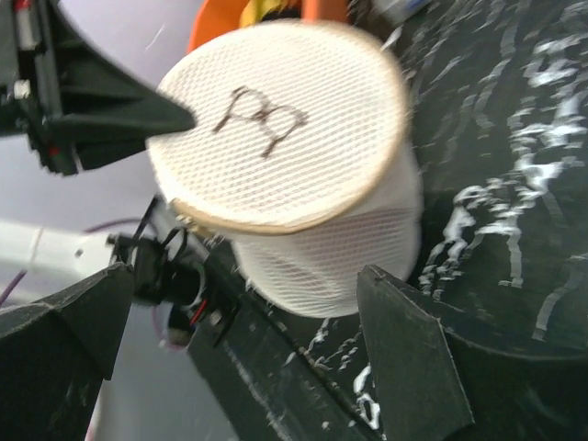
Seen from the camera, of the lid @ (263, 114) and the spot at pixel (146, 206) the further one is the spot at pixel (146, 206).
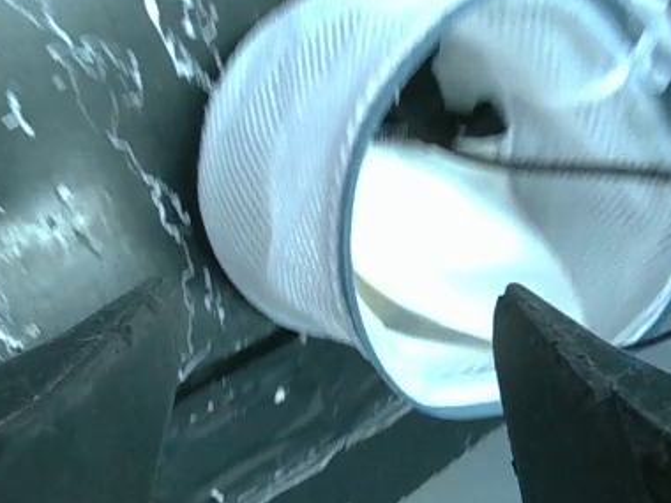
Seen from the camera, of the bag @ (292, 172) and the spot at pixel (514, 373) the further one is the bag @ (292, 172).
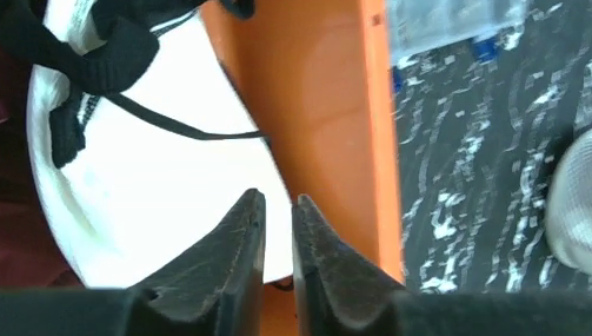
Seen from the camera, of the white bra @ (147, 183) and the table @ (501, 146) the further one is the table.
